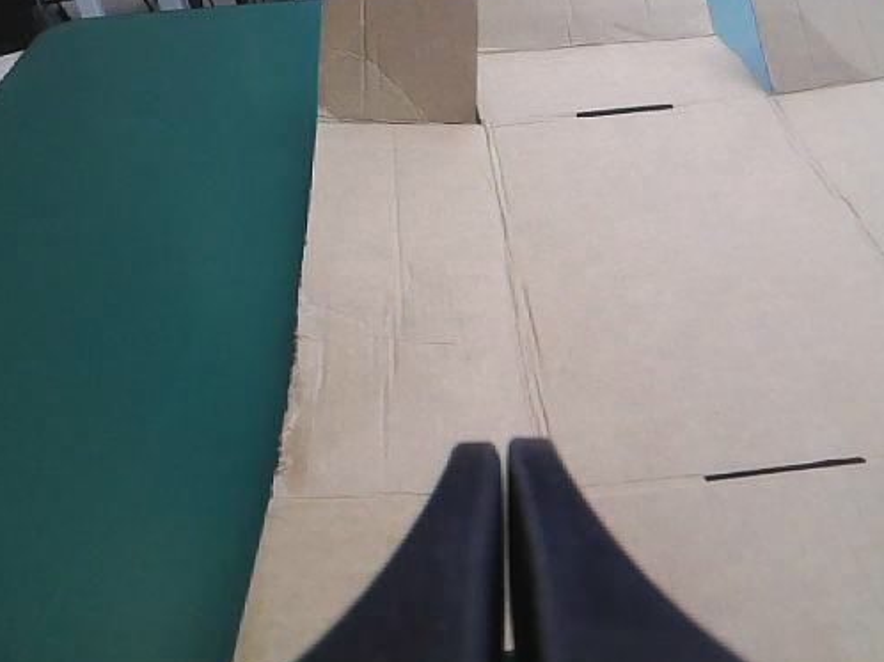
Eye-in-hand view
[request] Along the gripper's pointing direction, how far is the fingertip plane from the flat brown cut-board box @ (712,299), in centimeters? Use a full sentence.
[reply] Along where the gripper points, the separation between its tips and the flat brown cut-board box @ (712,299) is 25 centimeters.
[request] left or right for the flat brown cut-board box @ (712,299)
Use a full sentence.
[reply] In this image, the flat brown cut-board box @ (712,299) sits on the gripper's right.
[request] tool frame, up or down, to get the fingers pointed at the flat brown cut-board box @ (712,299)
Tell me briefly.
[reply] You'd move down.
